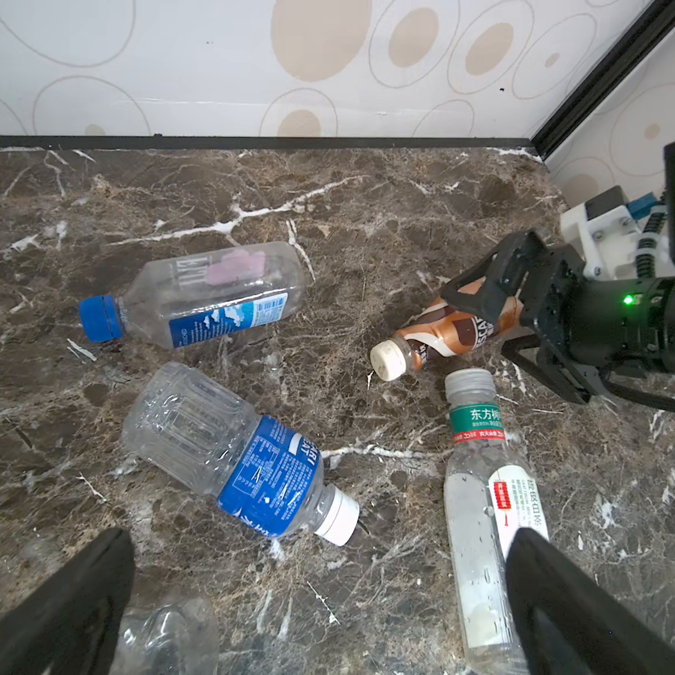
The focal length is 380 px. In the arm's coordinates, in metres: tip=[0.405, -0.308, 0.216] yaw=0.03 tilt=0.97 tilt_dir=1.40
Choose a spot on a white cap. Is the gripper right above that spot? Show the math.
White cap: at (335, 530)
Spot straight below the gripper: (233, 550)
Error right in the picture ~ 0.061 m
Error up in the picture ~ 0.010 m
Picture right, in the arm's axes = (cos(yaw), sin(yaw)) = (cos(0.03), sin(0.03)) = (1.000, 0.030)
Picture up, in the arm's axes = (-sin(yaw), cos(yaw)) = (-0.030, 1.000)
Move = error right * picture right + error up * picture up = 0.061 * (1.000, 0.030) + 0.010 * (-0.030, 1.000) = (0.061, 0.012) m
Target = tip + move = (0.405, -0.308) + (0.061, 0.012) = (0.466, -0.296) m
Distance to move = sqrt(0.061**2 + 0.012**2) = 0.062 m
Lined up (within 0.02 m)? 0.062 >= 0.02, so no
